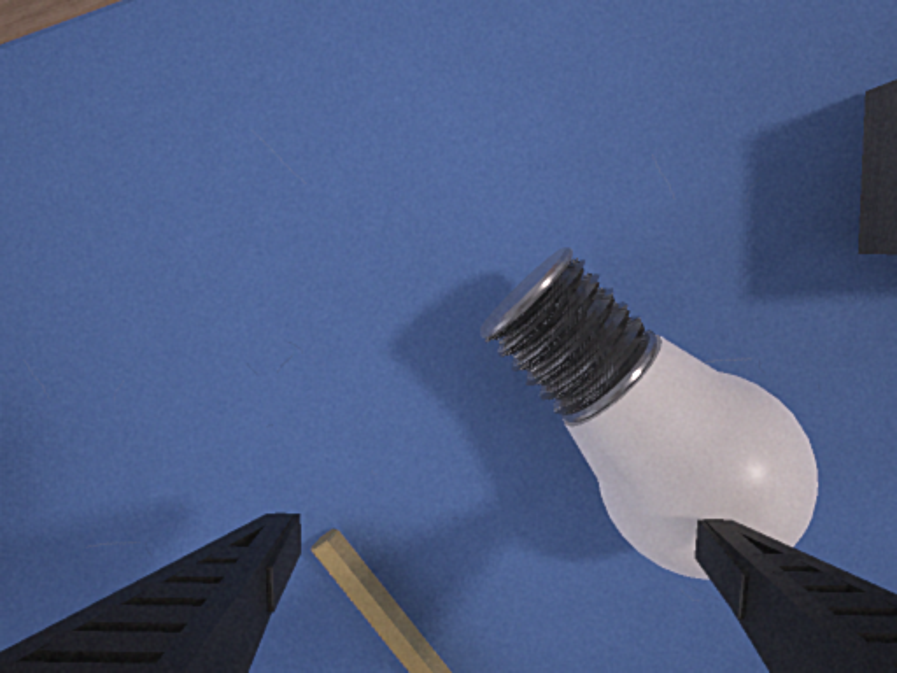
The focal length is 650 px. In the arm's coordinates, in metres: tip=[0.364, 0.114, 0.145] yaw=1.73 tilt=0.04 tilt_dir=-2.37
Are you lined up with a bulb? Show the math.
Bulb: pixel (656, 417)
Spot straight below the gripper: (489, 451)
Offset right in the picture: about 0.029 m
Offset up in the picture: about 0.018 m
Picture right, in the arm's axes = (cos(yaw), sin(yaw)) = (cos(1.73), sin(1.73)) = (-0.159, 0.987)
Picture up, in the arm's axes = (-sin(yaw), cos(yaw)) = (-0.987, -0.159)
Move = offset right * picture right + offset up * picture up = 0.029 * (-0.159, 0.987) + 0.018 * (-0.987, -0.159) = (-0.022, 0.026) m
New position = tip + move = (0.364, 0.114) + (-0.022, 0.026) = (0.342, 0.140) m
Distance to move = sqrt((-0.022)^2 + 0.026^2) = 0.034 m
Lined up (within 0.02 m)? 0.034 >= 0.02, so no
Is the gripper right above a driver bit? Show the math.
Driver bit: pixel (377, 605)
Spot straight below the gripper: (489, 451)
Offset right in the picture: about -0.026 m
Offset up in the picture: about -0.036 m
Picture right, in the arm's axes = (cos(yaw), sin(yaw)) = (cos(1.73), sin(1.73)) = (-0.159, 0.987)
Picture up, in the arm's axes = (-sin(yaw), cos(yaw)) = (-0.987, -0.159)
Move = offset right * picture right + offset up * picture up = -0.026 * (-0.159, 0.987) + (-0.036) * (-0.987, -0.159) = (0.040, -0.020) m
New position = tip + move = (0.364, 0.114) + (0.040, -0.020) = (0.404, 0.094) m
Distance to move = sqrt(0.040^2 + (-0.020)^2) = 0.045 m
Lined up (within 0.02 m)? 0.045 >= 0.02, so no
